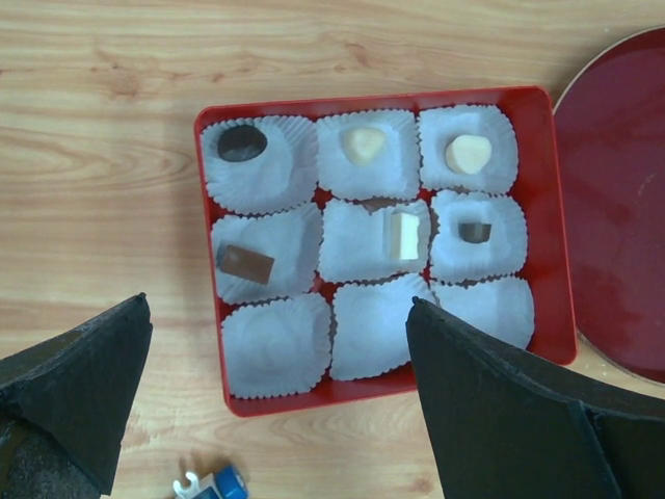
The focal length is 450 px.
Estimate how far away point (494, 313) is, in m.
0.350
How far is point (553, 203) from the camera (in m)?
0.324
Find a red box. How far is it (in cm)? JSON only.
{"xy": [523, 103], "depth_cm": 33.5}
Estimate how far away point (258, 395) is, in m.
0.321
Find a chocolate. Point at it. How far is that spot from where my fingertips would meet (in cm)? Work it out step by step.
Where the fingertips would meet: pixel (278, 306), depth ≈ 14.9 cm
Chocolate: pixel (242, 145), depth ≈ 32.7 cm
Forward = object depth - fingertip depth = 32.7 - 14.9 = 17.8 cm
Right of the fingertips ≈ -2.8 cm
Down from the fingertips ≈ -9.7 cm
Total distance = sqrt(forward^2 + right^2 + down^2) = sqrt(17.8^2 + (-2.8)^2 + (-9.7)^2) = 20.5 cm
